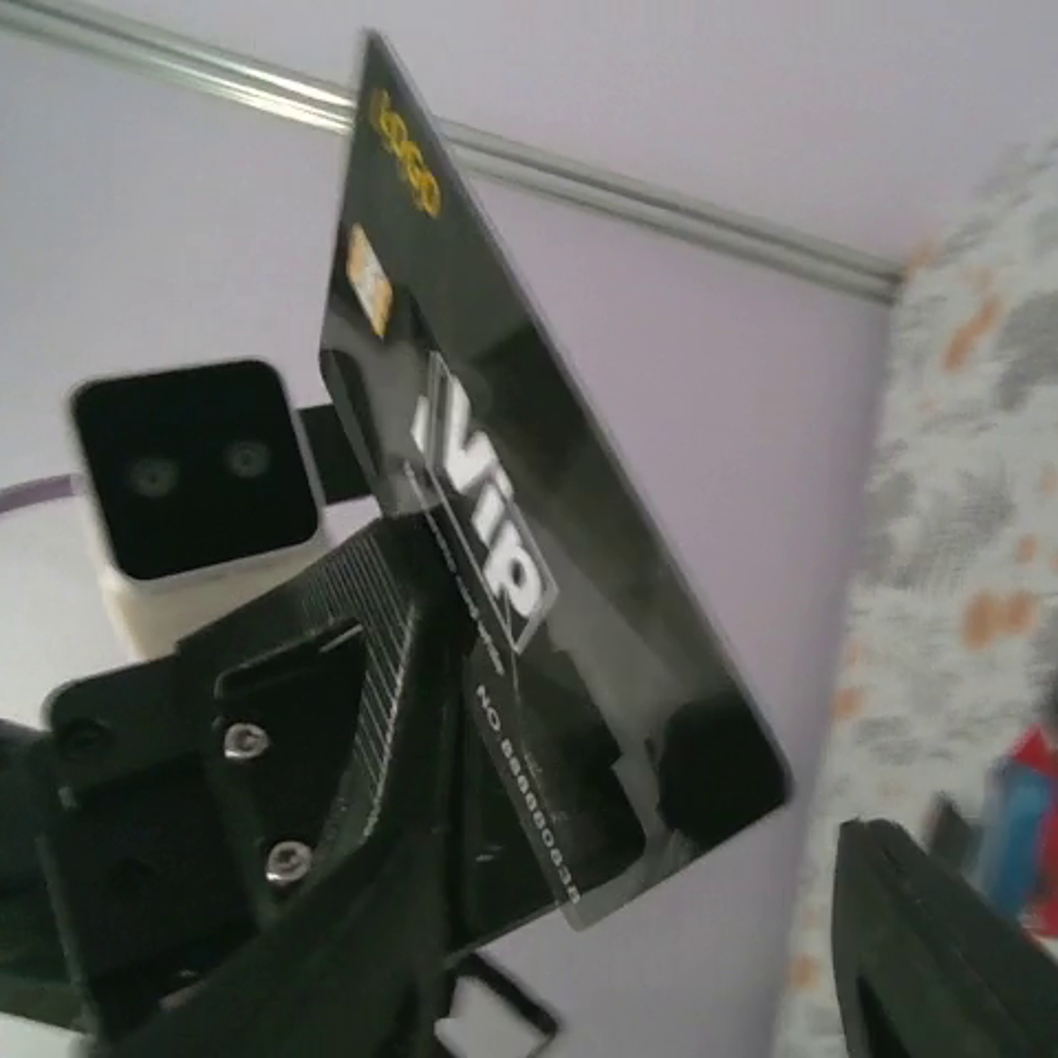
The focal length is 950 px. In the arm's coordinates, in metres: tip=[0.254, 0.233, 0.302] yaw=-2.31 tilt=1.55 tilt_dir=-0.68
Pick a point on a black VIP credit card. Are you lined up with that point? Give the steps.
Black VIP credit card: pixel (616, 717)
Where the gripper would land, going straight down: (649, 873)
Error right in the picture ≈ 0.018 m (measured parallel to the ground, though from here the point appears left of the landing spot)
Error up in the picture ≈ 0.001 m
Picture right, in the arm's axes = (cos(yaw), sin(yaw)) = (cos(-2.31), sin(-2.31)) = (-0.674, -0.739)
Picture up, in the arm's axes = (-sin(yaw), cos(yaw)) = (0.739, -0.674)
Move = error right · picture right + error up · picture up = 0.018 · (-0.674, -0.739) + 0.001 · (0.739, -0.674) = (-0.011, -0.014) m
Goal = tip + move = (0.254, 0.233) + (-0.011, -0.014) = (0.243, 0.219) m
Distance to move = √((-0.011)² + (-0.014)²) = 0.018 m
Lined up (within 0.02 m)? 0.018 < 0.02, so yes
